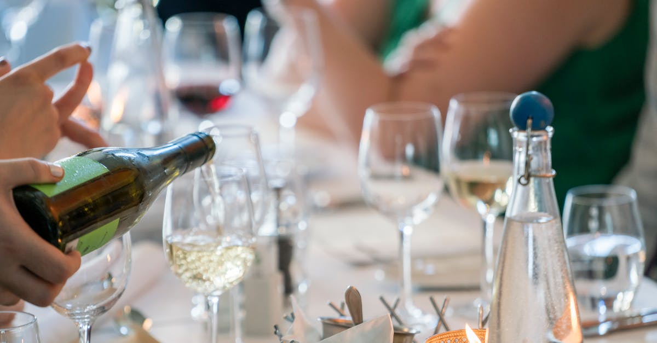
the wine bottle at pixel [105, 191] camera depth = 999 millimeters
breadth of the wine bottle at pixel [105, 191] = 76 millimeters
